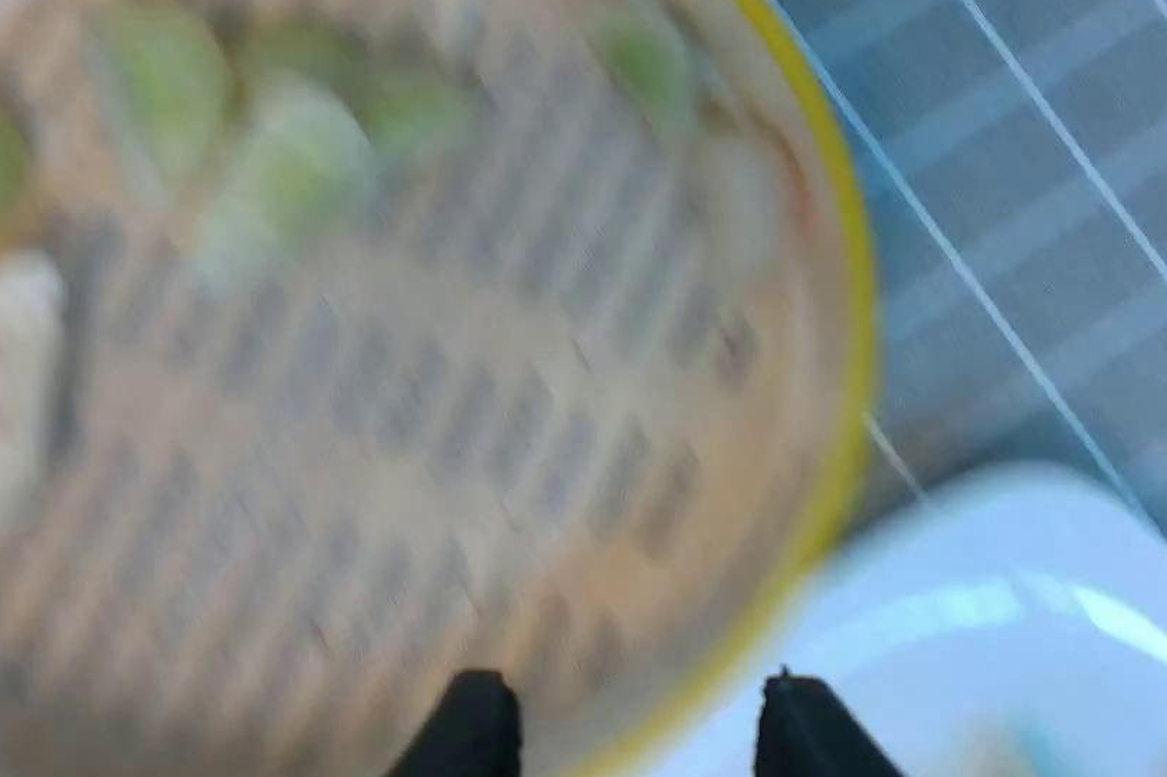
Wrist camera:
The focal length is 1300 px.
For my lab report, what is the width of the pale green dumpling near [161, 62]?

about 3.1 cm

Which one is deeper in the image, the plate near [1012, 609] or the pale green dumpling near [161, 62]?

the plate

